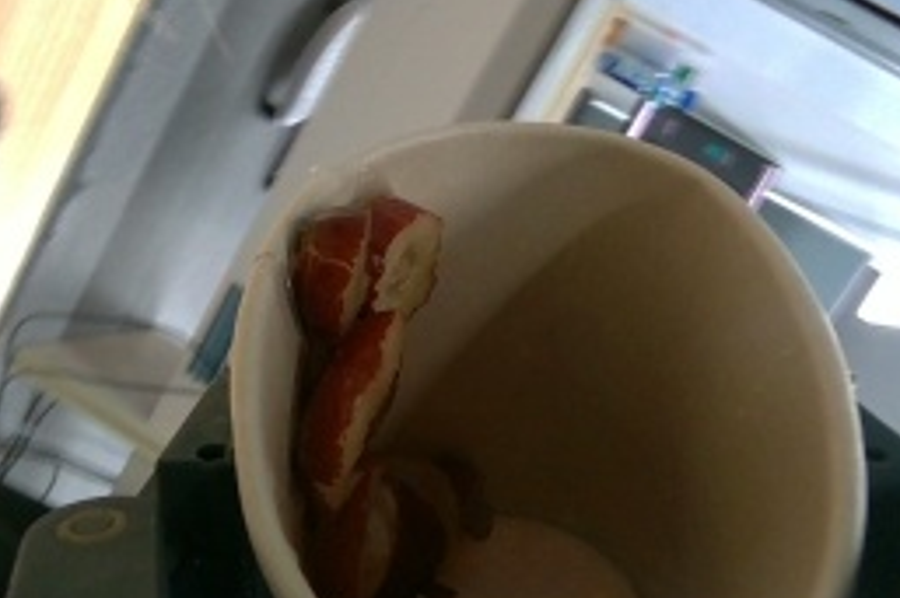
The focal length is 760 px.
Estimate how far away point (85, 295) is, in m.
1.679
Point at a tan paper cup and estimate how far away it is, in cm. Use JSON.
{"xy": [628, 372], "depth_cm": 12.2}
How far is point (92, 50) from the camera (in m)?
0.402
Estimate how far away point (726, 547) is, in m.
0.097
